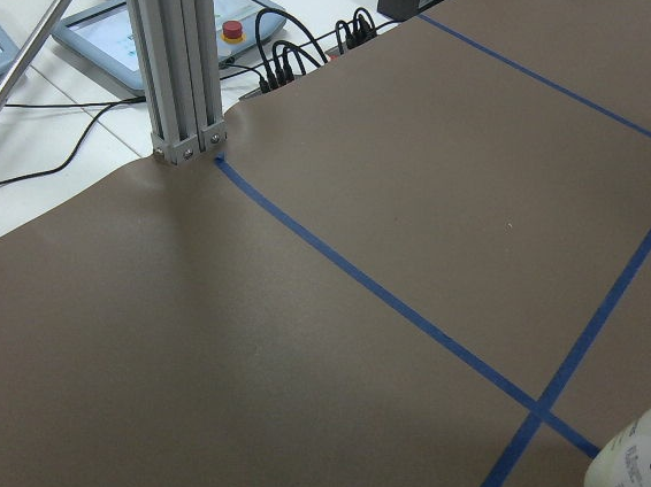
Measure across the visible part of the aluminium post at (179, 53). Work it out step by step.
Actual size ≈ 7.2 cm
Opposite edges: (137, 58), (218, 50)
Size in the image = √((218 − 137)² + (58 − 50)²) = 81 px
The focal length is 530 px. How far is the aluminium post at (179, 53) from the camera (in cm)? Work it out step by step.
Depth = focal length × actual size / size in the image = 530 × 7.2 / 81 = 47.1 cm
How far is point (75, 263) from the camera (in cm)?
43.0
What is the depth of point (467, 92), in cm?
64.0
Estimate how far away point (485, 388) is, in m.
0.396
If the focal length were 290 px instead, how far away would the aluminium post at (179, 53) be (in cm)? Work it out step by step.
Depth = focal length × actual size / size in the image = 290 × 7.2 / 81 = 25.8 cm
